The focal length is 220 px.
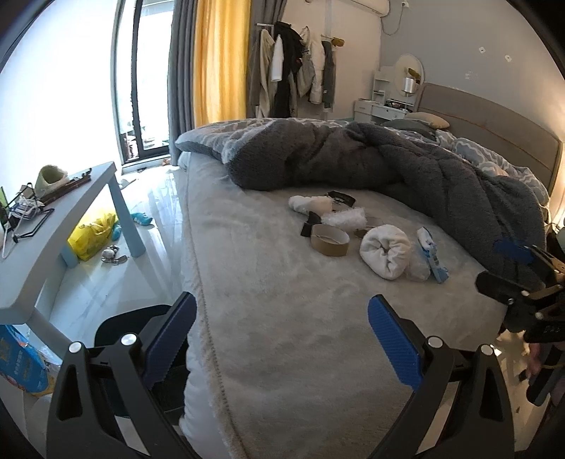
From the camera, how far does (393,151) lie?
0.425 meters

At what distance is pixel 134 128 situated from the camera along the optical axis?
167.8cm

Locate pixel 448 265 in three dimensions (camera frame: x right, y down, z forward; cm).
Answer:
(27.1, 5.0, 27.3)

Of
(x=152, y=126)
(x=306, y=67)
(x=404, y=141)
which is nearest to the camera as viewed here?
(x=404, y=141)

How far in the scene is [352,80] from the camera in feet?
6.337

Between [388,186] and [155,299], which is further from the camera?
[155,299]

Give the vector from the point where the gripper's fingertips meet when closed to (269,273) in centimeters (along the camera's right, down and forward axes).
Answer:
(-1.3, 0.8, 11.1)

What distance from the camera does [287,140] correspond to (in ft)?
1.265

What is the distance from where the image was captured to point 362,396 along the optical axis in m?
0.134

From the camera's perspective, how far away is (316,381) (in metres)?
0.150

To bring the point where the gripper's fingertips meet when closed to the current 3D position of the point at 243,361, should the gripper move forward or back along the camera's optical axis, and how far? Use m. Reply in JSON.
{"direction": "forward", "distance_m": 0.036}

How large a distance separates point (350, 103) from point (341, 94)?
17.1 cm

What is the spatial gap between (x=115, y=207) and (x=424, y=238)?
3.335 feet

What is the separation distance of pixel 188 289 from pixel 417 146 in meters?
0.584

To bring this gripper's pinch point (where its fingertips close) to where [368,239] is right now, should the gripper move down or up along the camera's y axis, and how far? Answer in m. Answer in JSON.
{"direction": "up", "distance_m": 0.028}

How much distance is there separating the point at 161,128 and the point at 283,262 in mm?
2326

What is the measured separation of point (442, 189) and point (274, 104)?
5.493ft

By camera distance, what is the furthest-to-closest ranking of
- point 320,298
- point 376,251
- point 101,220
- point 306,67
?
point 306,67
point 101,220
point 376,251
point 320,298

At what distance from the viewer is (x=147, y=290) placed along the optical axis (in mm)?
721

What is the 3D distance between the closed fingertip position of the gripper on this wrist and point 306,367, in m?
0.087

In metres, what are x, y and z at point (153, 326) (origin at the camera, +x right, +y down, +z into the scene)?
(-0.050, 0.037, 0.070)

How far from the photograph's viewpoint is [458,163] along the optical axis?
1.096 ft

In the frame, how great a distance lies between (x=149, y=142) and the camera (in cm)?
187.2

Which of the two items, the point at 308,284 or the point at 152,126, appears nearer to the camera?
the point at 308,284

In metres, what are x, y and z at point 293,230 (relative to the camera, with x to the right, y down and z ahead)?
(0.018, -0.006, 0.318)

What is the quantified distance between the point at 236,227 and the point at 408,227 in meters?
0.311

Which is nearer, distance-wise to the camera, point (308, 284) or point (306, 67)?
point (308, 284)
